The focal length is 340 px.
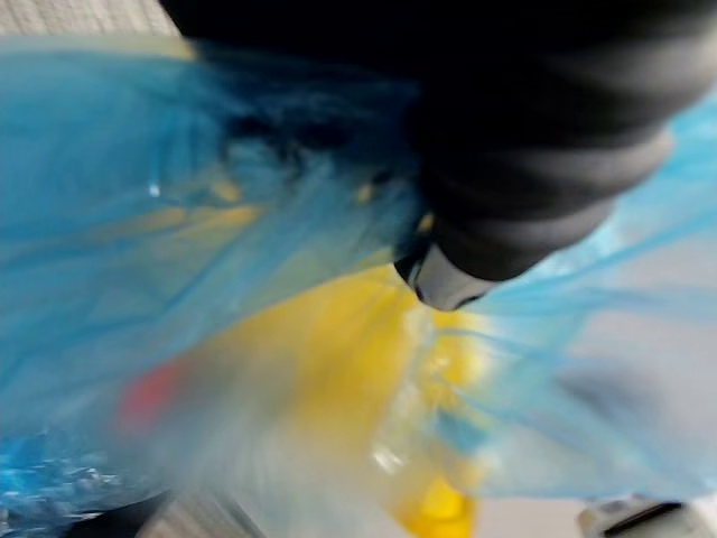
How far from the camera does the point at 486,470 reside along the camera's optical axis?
0.584 feet

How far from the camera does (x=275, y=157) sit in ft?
0.35

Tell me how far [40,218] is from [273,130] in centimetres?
8.8

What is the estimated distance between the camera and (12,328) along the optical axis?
0.399 ft

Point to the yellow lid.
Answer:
(326, 381)

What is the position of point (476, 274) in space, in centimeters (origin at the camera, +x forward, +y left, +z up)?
(7.0, -2.3, 0.1)

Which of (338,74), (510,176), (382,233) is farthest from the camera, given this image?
(382,233)

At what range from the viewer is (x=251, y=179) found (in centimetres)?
11.5

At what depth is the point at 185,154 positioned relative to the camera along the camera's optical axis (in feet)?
0.38

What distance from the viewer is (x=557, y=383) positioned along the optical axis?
17.5cm

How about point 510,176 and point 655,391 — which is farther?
point 655,391

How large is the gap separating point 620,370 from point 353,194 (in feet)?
0.56

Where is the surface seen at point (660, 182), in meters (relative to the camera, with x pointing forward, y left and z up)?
(0.235, -0.204, 0.067)

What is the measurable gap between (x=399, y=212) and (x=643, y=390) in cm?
16.9

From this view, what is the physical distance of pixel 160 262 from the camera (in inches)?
5.08

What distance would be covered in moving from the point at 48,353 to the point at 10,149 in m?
0.08

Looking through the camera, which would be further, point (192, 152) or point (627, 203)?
point (627, 203)

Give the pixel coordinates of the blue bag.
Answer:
(169, 224)

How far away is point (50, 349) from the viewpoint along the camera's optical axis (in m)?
0.13
